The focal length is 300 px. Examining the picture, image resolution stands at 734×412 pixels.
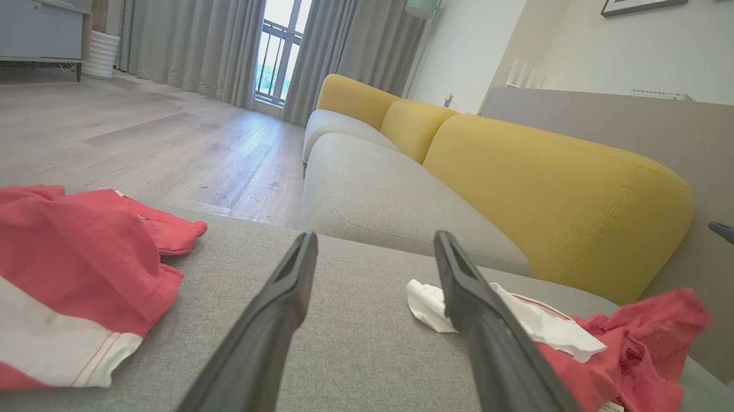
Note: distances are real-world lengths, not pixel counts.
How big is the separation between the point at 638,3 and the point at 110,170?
234.7 cm

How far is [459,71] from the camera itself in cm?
226.5

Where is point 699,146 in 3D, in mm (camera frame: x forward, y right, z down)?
(754, 905, -165)

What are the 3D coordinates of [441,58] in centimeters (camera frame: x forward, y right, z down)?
(269.5, 67.0, -132.8)

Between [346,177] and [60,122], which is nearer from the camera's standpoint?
[346,177]

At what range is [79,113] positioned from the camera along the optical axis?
5.236 ft

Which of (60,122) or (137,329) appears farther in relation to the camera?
(60,122)

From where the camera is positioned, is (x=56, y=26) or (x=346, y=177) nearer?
(x=346, y=177)

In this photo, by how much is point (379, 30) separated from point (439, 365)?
12.198 feet

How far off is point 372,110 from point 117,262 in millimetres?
2712

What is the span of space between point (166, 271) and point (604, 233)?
841 millimetres

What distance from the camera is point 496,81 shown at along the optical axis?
181.4 cm

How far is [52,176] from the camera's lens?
97.7 centimetres

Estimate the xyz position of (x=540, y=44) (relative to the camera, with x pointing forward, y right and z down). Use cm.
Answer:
(175.9, 103.7, -96.6)

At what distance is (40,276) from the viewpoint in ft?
0.56

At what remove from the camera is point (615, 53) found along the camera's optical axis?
1367 mm

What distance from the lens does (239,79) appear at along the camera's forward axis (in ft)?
10.77

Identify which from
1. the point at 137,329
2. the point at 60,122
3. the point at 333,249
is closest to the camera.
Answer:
the point at 137,329

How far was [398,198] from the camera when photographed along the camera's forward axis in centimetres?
75.8

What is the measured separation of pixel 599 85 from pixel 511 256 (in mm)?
1245

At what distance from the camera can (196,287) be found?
0.25m

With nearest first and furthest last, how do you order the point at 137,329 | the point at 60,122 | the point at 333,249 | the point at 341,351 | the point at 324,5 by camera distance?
the point at 137,329
the point at 341,351
the point at 333,249
the point at 60,122
the point at 324,5

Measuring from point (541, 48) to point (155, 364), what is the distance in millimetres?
2242
